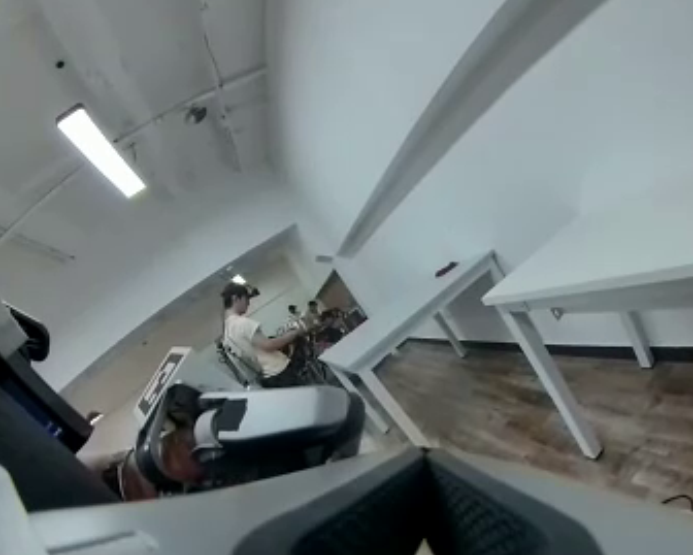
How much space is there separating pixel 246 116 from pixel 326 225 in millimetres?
1412

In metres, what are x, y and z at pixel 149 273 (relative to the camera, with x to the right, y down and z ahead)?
(-2.372, -0.072, 3.641)

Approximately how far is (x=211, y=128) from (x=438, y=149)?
103.06 inches

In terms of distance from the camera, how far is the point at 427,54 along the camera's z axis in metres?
1.038

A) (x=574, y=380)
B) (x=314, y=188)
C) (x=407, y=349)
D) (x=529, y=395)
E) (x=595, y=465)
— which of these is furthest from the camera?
(x=407, y=349)

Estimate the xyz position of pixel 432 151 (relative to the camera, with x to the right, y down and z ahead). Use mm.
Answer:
(428, -676, 1553)

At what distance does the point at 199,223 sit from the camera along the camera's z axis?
3.806 metres

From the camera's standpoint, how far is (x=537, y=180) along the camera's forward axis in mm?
1059

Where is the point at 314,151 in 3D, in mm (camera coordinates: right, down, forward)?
(-292, -1046, 2584)

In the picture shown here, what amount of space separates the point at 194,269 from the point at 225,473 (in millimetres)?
3980

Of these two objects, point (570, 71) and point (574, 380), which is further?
point (574, 380)

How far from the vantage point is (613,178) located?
0.760m

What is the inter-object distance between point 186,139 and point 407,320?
300.8 cm

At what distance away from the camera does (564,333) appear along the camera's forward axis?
132.3 cm

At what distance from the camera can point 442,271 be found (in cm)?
194.7

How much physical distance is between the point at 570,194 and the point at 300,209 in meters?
3.374

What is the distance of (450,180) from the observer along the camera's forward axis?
1.547 metres

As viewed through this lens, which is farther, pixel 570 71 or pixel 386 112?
pixel 386 112

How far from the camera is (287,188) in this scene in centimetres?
399.5

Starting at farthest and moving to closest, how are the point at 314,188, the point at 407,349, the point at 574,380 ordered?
the point at 407,349, the point at 314,188, the point at 574,380

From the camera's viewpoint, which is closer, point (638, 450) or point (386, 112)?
point (638, 450)

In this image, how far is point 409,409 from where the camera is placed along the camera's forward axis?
2.195 metres

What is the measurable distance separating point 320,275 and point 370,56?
347.0 cm
